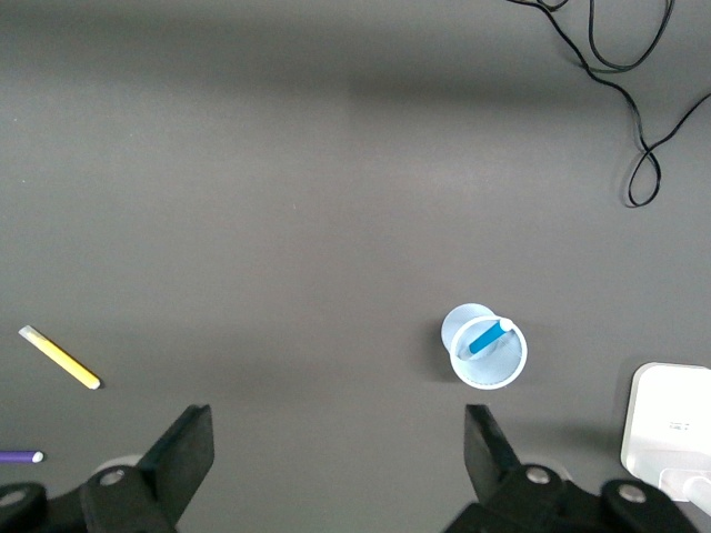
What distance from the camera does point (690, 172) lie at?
1.869 ft

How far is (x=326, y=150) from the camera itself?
1.895ft

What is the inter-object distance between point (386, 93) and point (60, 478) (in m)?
0.737

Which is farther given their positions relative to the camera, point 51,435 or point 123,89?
point 51,435

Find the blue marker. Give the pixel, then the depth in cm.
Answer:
[484, 337], 52.7 cm

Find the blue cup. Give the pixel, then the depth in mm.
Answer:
(489, 376), 527 mm

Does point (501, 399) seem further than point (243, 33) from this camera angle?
Yes

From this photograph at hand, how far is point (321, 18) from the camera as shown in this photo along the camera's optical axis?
0.558 m

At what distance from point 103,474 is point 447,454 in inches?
23.42

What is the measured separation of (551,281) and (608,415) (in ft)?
0.708

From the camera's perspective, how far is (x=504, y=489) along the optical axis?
103mm

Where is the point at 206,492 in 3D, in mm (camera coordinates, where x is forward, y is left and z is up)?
(641, 229, -337)

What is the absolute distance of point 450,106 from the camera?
1.861ft

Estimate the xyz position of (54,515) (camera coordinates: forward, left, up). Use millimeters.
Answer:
(101, 72, -58)

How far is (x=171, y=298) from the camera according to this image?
60.7 cm

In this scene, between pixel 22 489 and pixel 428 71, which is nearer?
pixel 22 489

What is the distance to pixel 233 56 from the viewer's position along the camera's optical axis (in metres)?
0.566

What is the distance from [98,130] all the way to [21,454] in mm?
491

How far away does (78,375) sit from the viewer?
611mm
